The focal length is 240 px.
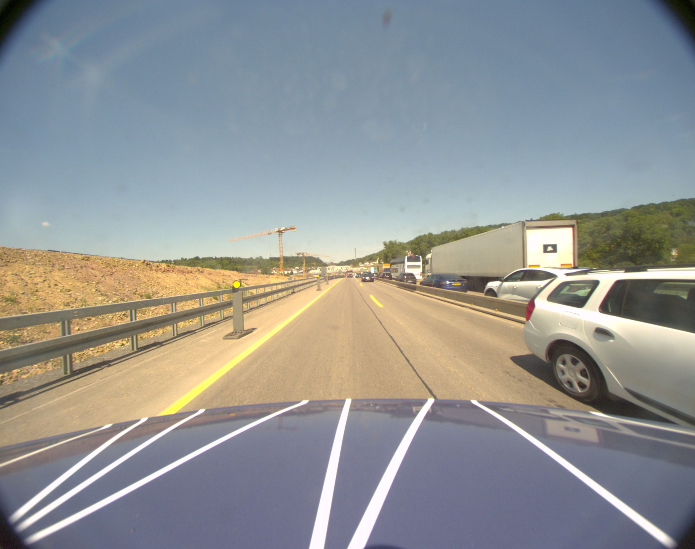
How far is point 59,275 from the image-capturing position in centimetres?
1093

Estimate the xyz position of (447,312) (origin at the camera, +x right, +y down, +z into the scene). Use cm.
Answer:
(399, 141, 986)

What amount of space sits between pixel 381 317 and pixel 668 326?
269 inches

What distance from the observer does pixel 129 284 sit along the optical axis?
529 inches

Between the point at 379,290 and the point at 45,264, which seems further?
the point at 379,290

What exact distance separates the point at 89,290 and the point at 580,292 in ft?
54.8

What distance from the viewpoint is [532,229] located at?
11.9m

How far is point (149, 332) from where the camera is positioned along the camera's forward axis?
18.6 ft

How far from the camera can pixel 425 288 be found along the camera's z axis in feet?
50.9

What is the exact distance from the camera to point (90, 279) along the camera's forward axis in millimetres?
11843

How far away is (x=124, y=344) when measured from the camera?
4.97 meters

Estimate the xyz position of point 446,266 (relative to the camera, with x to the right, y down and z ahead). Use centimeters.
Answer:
(872, -101, 2193)

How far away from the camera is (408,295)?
56.6 feet

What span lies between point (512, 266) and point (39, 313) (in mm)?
20232

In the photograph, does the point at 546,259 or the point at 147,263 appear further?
the point at 147,263

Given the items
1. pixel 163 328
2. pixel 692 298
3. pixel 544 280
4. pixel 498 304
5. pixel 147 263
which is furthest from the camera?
pixel 147 263

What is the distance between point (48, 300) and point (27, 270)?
210 centimetres

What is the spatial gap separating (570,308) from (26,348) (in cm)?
1306

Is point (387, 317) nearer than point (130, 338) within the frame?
No

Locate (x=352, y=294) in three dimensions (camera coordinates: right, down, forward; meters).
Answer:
(0.27, 1.34, 18.61)

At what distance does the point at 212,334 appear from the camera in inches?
297

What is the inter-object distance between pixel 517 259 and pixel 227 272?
26.5m

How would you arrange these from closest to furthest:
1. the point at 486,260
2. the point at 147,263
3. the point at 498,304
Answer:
the point at 498,304
the point at 486,260
the point at 147,263
